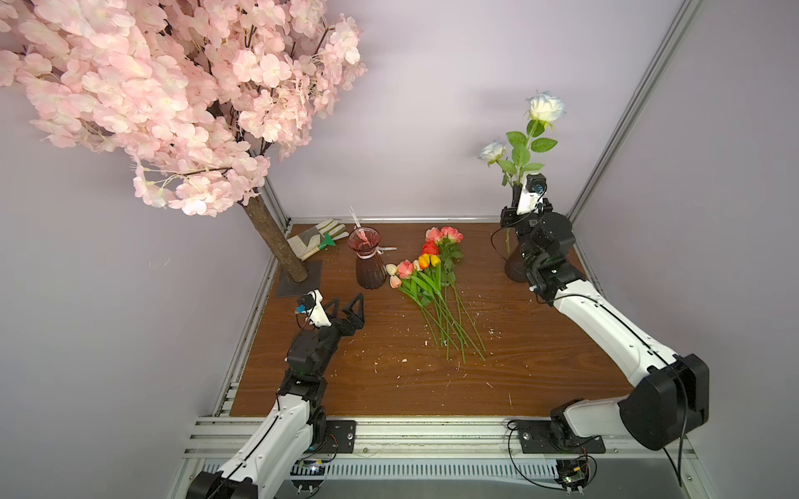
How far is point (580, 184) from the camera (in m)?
1.140
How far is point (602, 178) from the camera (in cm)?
106.1
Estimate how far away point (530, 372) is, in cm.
85.2
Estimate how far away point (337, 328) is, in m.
0.727
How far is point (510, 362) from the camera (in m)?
0.871
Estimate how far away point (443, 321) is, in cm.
93.7
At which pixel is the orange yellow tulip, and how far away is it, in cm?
(426, 261), 105.1 cm
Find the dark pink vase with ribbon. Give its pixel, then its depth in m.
(371, 272), 0.965 m
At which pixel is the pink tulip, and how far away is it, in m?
(405, 268), 1.030 m
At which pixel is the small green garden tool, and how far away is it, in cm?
(328, 240), 112.8 cm
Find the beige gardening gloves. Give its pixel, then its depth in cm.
(300, 243), 116.8 cm
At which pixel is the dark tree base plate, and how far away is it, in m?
(286, 287), 1.044 m
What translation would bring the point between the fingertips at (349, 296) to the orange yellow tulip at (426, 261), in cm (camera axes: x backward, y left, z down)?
-24.2, -22.1, -8.3
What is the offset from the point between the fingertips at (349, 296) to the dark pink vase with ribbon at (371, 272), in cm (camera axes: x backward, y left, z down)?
-15.5, -3.9, -5.1
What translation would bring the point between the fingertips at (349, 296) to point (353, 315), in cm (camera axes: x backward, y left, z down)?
9.1, -2.7, 2.9
